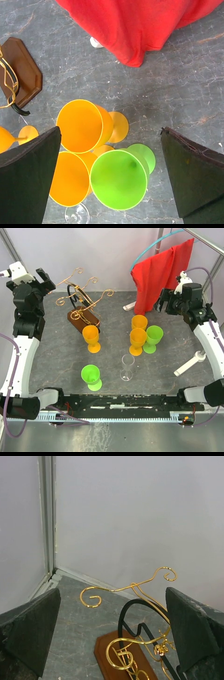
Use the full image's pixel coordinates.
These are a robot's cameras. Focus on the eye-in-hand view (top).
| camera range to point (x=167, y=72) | 40cm |
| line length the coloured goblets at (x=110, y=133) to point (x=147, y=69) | 19cm |
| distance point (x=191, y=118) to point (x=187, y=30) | 19cm |
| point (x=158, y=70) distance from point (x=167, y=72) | 2cm |
